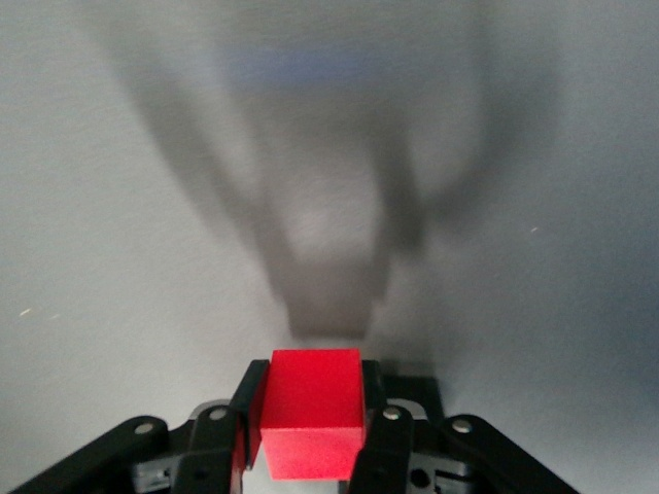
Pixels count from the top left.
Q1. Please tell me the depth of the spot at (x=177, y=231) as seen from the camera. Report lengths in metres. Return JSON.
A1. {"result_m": 0.155}

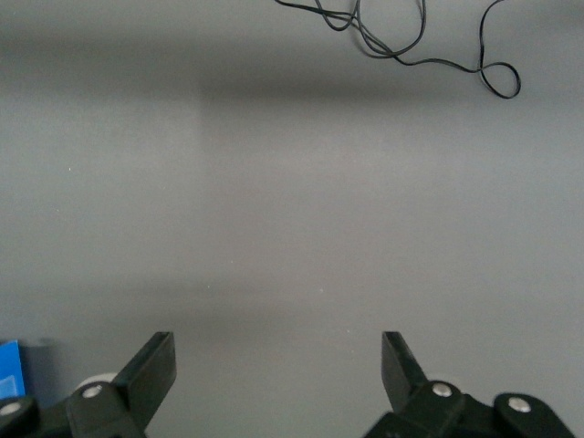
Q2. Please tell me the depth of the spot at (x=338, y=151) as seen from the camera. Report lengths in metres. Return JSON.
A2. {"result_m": 0.582}

